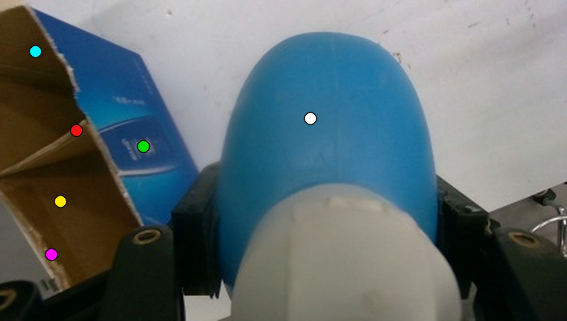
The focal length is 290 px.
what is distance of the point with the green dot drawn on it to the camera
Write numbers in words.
twenty-nine centimetres

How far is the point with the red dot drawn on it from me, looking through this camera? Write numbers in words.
twenty-two centimetres

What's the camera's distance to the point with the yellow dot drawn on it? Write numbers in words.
twenty-eight centimetres

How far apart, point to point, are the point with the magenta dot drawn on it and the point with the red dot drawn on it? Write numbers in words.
twelve centimetres

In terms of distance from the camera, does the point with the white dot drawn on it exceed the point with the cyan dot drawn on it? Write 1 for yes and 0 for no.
0

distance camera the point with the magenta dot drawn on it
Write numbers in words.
twenty-five centimetres

